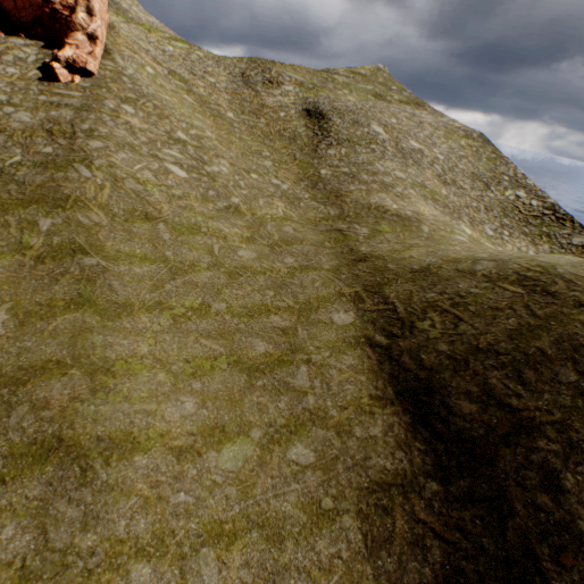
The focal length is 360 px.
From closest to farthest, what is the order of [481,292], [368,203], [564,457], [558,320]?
[564,457] → [558,320] → [481,292] → [368,203]

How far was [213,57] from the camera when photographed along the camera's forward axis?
157 feet

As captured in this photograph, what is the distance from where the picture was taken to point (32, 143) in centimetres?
2041

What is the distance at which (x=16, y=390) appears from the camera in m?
12.4

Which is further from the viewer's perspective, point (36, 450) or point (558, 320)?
point (558, 320)

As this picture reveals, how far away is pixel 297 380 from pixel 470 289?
9.32 metres

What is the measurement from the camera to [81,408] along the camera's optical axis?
1237cm

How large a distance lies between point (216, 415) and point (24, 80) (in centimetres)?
2673

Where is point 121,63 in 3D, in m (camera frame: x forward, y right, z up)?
(29.19, -14.07, 18.74)

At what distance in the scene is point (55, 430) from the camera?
11.7 metres

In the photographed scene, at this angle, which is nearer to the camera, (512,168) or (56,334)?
(56,334)

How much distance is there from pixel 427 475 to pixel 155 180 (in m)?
21.1

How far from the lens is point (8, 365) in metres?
12.9

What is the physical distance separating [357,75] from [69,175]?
2374 inches

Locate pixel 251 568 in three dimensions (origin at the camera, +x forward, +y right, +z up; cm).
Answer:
(1114, -128, -861)

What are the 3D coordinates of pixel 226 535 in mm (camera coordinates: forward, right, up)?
(11493, -2131, -7848)

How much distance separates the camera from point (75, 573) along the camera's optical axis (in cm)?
981

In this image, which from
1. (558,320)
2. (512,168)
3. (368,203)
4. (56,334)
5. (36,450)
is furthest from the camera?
(512,168)

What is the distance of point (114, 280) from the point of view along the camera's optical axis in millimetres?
16551

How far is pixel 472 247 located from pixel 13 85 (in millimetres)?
31720

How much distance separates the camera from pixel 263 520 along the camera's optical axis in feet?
39.3

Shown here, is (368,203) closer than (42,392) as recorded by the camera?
No

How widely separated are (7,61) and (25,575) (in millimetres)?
31080
